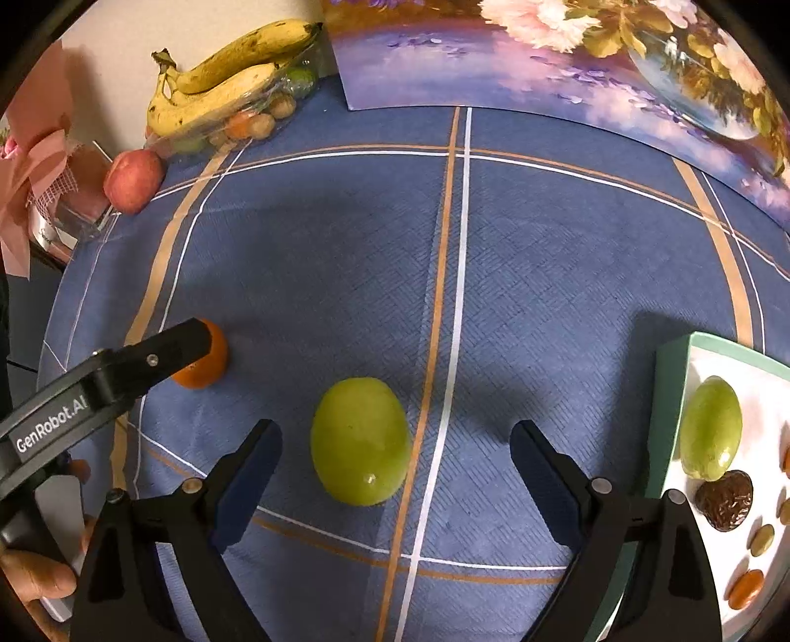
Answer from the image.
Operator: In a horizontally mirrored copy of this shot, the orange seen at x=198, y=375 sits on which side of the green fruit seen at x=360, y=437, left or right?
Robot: right
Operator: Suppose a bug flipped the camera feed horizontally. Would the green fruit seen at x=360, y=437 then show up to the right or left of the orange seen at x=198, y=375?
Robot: left
